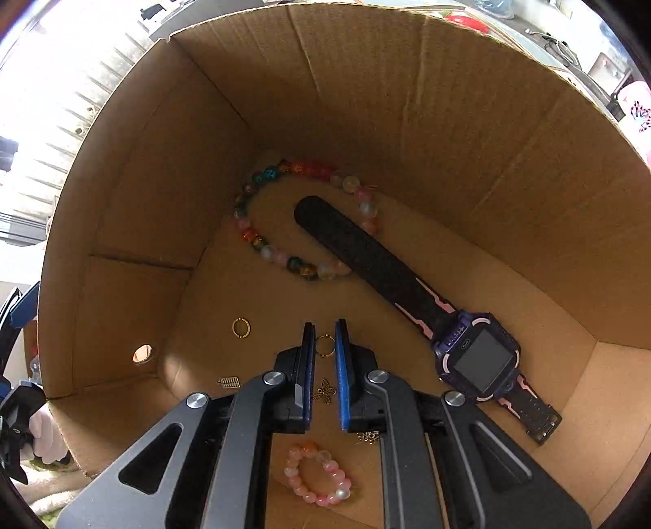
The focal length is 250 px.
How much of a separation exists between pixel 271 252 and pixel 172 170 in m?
0.074

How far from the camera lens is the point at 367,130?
0.290 ft

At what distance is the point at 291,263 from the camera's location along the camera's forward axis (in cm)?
14.2

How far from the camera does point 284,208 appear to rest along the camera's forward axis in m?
0.153

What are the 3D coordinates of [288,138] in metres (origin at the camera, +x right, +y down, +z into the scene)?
(-0.019, -0.073, 0.125)

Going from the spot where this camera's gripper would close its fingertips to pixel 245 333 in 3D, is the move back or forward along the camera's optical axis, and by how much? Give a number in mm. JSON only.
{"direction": "forward", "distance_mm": 24}

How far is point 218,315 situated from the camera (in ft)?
0.518

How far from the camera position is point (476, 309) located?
4.79 inches

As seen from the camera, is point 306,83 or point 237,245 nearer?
point 306,83

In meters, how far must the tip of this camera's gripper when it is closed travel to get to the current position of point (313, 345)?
0.028

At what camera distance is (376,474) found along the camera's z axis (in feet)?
0.403

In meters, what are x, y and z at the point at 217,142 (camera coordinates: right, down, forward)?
(-0.057, -0.069, 0.114)

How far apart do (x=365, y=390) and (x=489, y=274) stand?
0.100 meters

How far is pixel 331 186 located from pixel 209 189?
7.3 cm

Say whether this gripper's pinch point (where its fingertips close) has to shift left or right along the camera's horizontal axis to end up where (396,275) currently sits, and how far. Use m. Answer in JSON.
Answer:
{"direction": "right", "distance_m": 0.036}

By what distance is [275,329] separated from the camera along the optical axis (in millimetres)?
149

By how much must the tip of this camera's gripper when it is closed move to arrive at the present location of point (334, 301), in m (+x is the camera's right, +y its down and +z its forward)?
(0.005, -0.018, 0.013)

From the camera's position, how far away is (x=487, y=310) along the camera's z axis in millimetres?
120

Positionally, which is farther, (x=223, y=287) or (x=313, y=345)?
(x=223, y=287)

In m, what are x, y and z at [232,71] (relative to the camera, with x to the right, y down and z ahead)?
(-0.039, -0.086, 0.078)

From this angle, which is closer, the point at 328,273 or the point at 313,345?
the point at 313,345

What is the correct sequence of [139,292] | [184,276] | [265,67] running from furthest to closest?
[184,276], [139,292], [265,67]

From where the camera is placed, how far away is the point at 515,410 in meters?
0.095

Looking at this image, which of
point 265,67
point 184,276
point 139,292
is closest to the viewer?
point 265,67

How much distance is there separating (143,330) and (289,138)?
5.88 inches

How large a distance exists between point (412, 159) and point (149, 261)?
0.138 m

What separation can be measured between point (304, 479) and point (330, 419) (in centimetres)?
5.7
